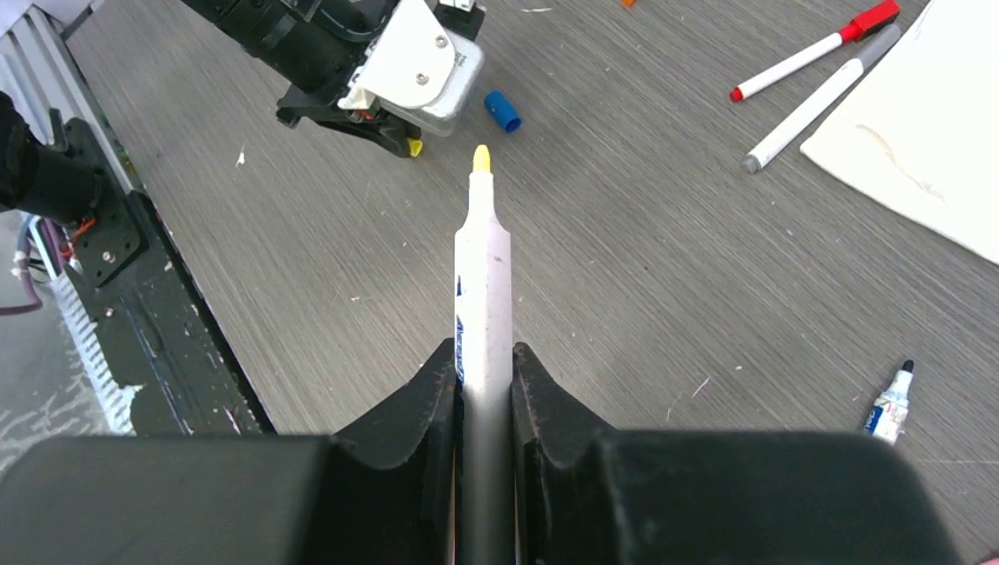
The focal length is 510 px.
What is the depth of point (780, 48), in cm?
34.0
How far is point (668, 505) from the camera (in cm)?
3.1
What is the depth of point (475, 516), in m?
0.097
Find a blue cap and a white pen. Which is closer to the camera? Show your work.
Blue cap: at (504, 114), depth ≈ 37.6 cm
White pen: at (483, 291), depth ≈ 10.9 cm
Comparison: 10.9 < 37.6
Closer: white pen
